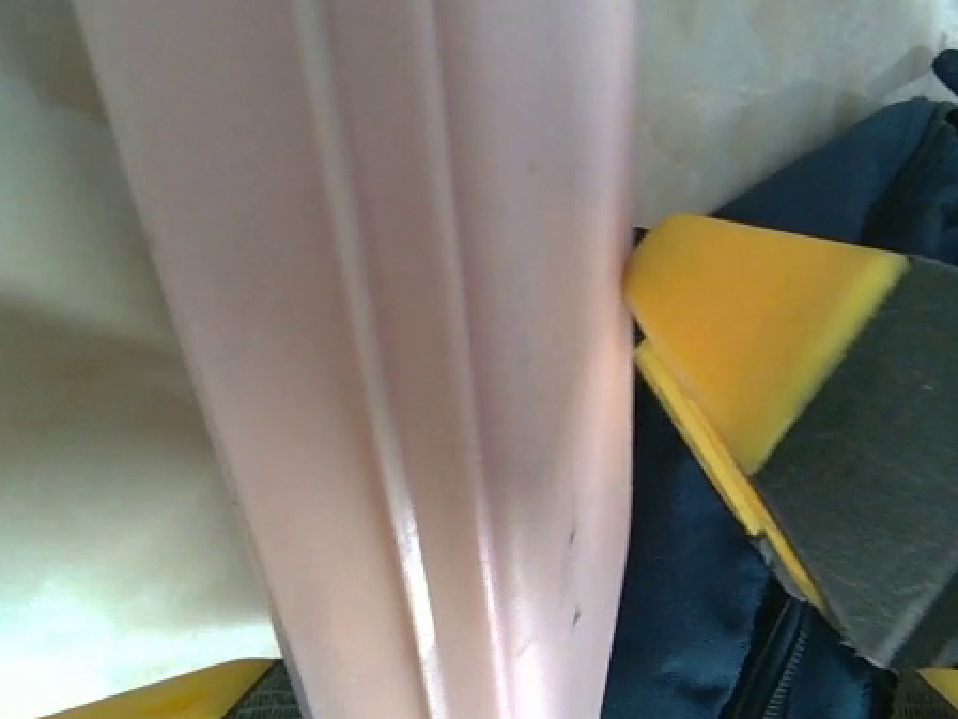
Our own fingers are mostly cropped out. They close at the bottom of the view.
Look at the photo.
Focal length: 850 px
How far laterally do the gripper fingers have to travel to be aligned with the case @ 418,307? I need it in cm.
left by 1.4 centimeters
